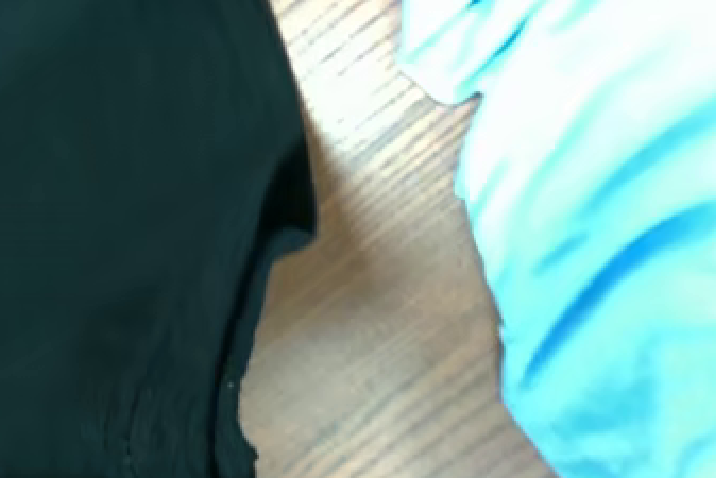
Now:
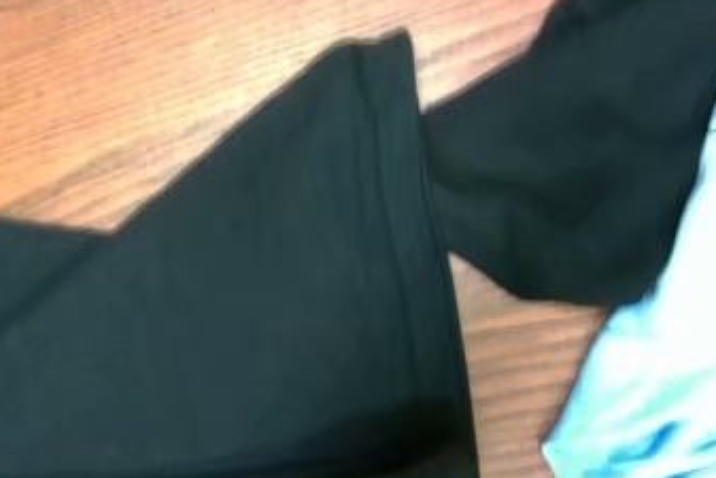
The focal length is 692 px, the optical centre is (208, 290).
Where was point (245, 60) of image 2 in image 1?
out of view
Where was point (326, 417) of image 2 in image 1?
[206, 139]
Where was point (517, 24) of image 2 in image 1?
out of view
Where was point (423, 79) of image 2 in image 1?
out of view
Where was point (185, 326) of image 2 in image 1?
[59, 121]
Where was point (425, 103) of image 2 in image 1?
out of view
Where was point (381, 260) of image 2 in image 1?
out of view
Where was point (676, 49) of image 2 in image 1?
out of view
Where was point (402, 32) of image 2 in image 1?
out of view
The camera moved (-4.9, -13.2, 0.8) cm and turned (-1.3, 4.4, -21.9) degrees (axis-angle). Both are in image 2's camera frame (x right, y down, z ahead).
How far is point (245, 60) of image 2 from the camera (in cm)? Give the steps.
In image 1: out of view, so can't triangulate
Estimated depth: about 31.0 cm
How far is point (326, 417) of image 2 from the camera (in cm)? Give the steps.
In image 1: (206, 139)
Lens distortion: small
Corrected for the turn = (206, 139) rotated by (1.3, -4.4, 21.9) degrees = (214, 123)
Disparity in y = 123 - 417 = -294 px
Pixels from centre = 123 - 290 = -167 px
Depth = (focal length * move down - pixels from centre * move ahead) / disparity = (692 * (-13.2) - (-167) * 0.8) / (-294) = (-9134.4 - (-133.6)) / (-294) = -9000.8 / (-294) = 30.6 cm
